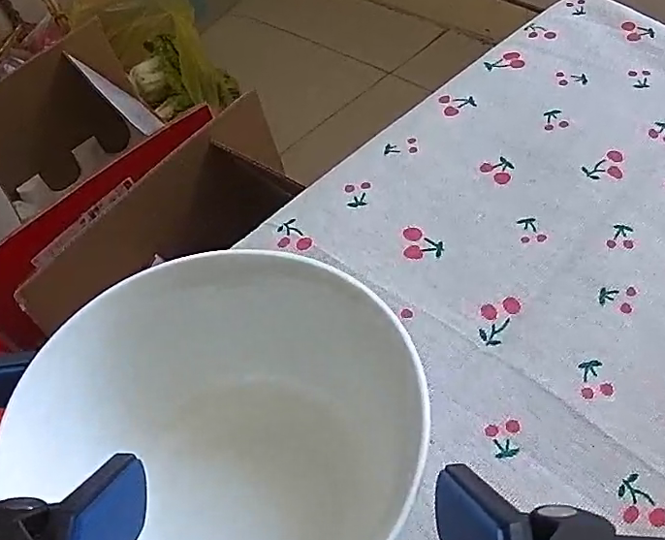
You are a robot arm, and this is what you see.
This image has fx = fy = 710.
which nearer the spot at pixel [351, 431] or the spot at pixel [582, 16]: the spot at pixel [351, 431]
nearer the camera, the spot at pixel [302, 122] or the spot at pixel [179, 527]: the spot at pixel [179, 527]
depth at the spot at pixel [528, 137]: 11 inches
